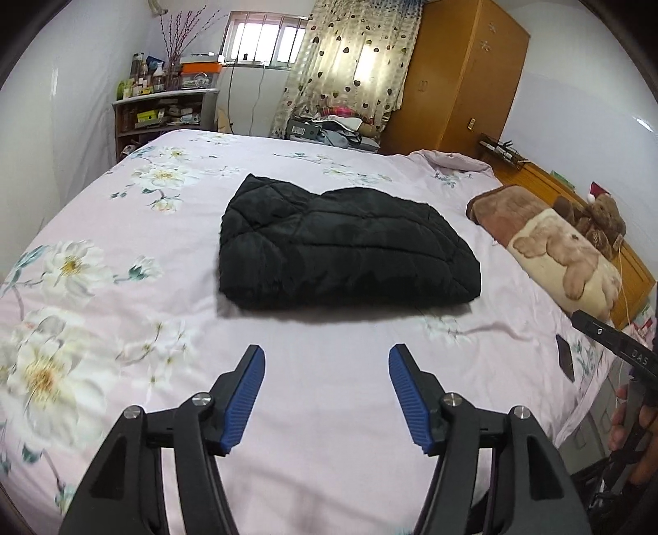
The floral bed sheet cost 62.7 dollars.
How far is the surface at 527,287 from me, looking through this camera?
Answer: 61.6 centimeters.
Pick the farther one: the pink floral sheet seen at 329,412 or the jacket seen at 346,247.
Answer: The jacket.
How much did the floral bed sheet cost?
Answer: 62.7 dollars
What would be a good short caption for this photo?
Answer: Robot gripper facing a folded black jacket on a bed
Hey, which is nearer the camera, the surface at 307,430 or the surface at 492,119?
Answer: The surface at 307,430.
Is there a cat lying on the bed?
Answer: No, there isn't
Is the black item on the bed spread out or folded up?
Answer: Folded up
